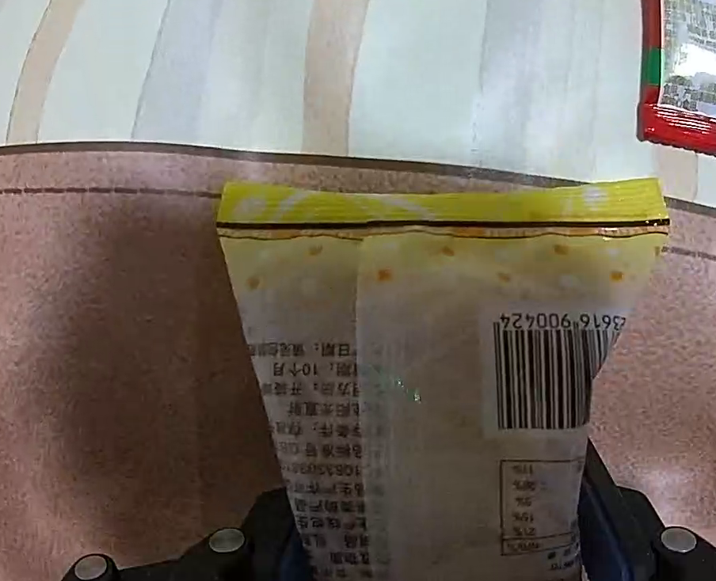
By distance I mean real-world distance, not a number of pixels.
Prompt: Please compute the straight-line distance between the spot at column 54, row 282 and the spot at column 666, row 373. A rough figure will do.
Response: About 187 millimeters

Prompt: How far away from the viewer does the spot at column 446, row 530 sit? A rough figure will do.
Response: About 82 millimeters

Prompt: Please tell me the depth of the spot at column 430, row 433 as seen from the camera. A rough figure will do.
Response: About 82 millimeters

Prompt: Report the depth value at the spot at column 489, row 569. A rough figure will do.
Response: About 80 millimeters

